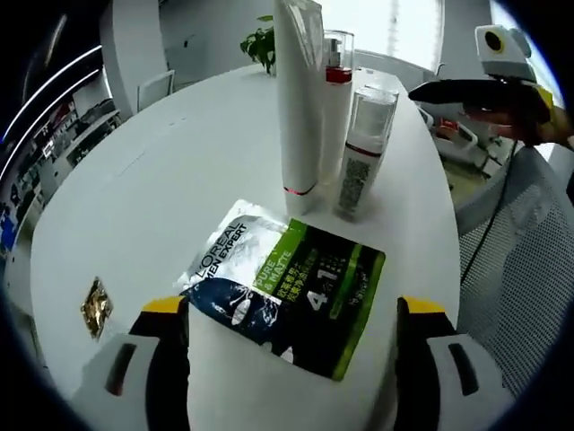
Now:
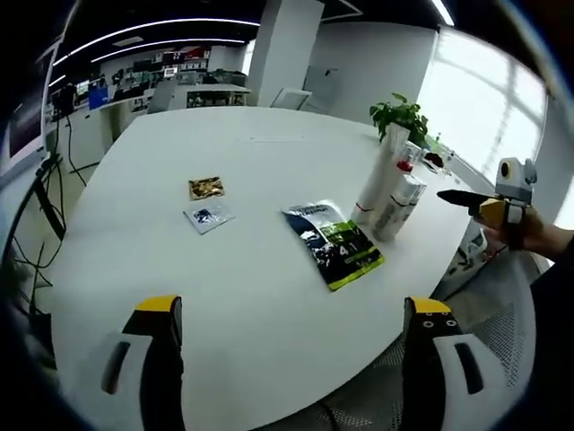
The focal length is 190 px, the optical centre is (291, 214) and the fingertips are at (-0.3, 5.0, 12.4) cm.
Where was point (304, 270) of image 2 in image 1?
[273, 378]
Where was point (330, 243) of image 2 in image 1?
[286, 303]
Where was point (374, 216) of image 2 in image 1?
[326, 189]
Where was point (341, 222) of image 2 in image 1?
[280, 235]
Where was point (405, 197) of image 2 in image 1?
[379, 134]
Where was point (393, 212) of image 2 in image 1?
[366, 172]
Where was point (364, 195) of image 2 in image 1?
[291, 164]
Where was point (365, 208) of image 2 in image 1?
[305, 189]
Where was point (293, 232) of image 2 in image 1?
[215, 323]
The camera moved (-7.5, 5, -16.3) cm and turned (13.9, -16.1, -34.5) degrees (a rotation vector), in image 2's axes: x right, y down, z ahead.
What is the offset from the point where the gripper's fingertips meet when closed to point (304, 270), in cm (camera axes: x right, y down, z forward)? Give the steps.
In image 1: (273, 378)
Lens distortion: too large to triangulate
Depth ≈ 24.0 cm
Right of the camera ≈ 1.7 cm
Down from the camera ≈ 7.3 cm
From the fingertips = (right, down, depth) − fingertips = (1.7, 7.3, 24.0) − (-0.3, 5.0, 12.4) = (2.0, 2.3, 11.6) cm
Would closing now pinch that exact spot? no
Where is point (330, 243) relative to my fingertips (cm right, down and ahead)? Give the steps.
In image 1: (286, 303)
Lens distortion: small
With the camera's turn undone = (286, 303) rotated by (-13.9, 16.1, 34.5) degrees = (268, 358)
Disparity in y = 358 − 243 = 115 px
Pixels from centre = 358 − 214 = 144 px
Depth = (focal length × move down − pixels from centre × move ahead) / disparity = (190 × 5 − 144 × (-16.3)) / 115 = (950 − (-2347.2)) / 115 = 3297.2 / 115 = 28.7 cm
Right of the camera = (x − centre x) × depth / focal length = (330 − 291) × 28.7 / 190 = 5.9 cm
Down from the camera = (y − centre y) × depth / focal length = (243 − 214) × 28.7 / 190 = 4.4 cm
From the fingertips = (right, down, depth) − fingertips = (5.9, 4.4, 28.7) − (-0.3, 5.0, 12.4) = (6.2, -0.6, 16.3) cm
Would closing now pinch that exact spot? no
